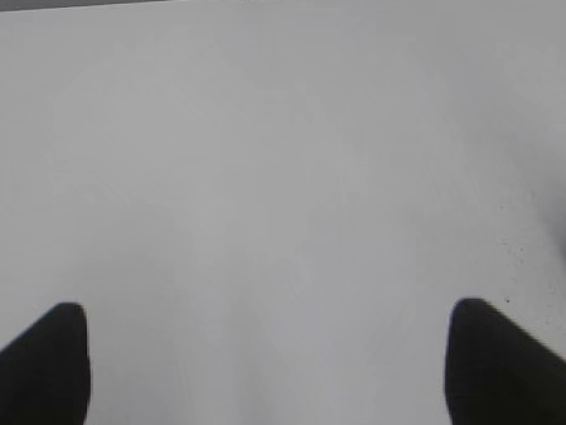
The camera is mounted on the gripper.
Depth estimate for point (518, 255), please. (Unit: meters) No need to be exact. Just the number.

0.45

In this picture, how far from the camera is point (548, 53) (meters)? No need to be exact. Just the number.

0.62

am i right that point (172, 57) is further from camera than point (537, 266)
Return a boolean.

true

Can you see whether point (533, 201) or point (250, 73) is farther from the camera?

point (250, 73)

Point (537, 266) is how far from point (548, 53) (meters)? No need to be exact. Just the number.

0.27

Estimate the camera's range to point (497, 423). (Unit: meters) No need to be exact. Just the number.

0.10

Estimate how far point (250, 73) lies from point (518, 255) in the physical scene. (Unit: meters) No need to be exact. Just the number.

0.29

